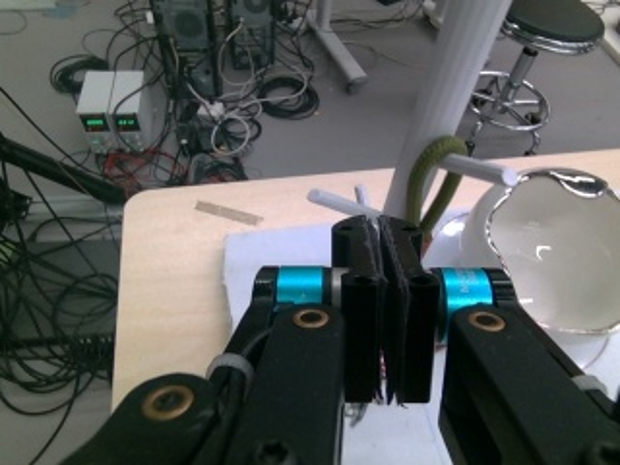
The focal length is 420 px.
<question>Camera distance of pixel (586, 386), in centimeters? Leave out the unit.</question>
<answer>6</answer>
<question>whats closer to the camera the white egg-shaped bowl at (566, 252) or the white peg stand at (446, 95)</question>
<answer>white peg stand</answer>
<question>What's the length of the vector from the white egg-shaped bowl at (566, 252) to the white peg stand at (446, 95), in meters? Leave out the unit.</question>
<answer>0.26</answer>
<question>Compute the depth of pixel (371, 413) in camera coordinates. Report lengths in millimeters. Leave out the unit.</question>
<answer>301</answer>
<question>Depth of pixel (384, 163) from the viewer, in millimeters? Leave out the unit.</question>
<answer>1395</answer>
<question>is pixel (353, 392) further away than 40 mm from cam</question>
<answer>yes</answer>
